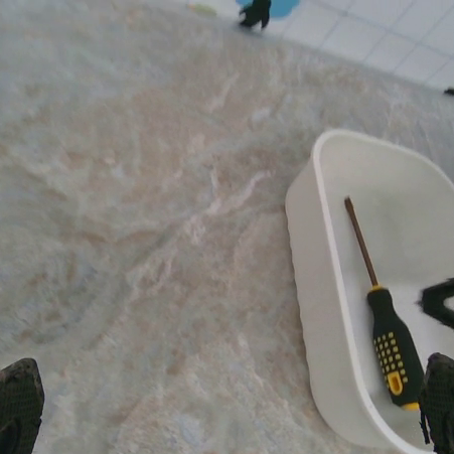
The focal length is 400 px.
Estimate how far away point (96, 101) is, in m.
0.320
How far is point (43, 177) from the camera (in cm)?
27.1
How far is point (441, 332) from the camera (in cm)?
34.5
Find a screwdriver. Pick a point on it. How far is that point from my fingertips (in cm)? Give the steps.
Where the fingertips would meet: pixel (231, 379), depth ≈ 9.6 cm
Screwdriver: pixel (401, 366), depth ≈ 28.6 cm
Ahead = object depth - fingertip depth = 28.6 - 9.6 = 19.0 cm
Right of the fingertips ≈ 12.7 cm
Down from the fingertips ≈ 5.7 cm
Distance = √(ahead² + right² + down²) = √(19.0² + 12.7² + 5.7²) = 23.6 cm
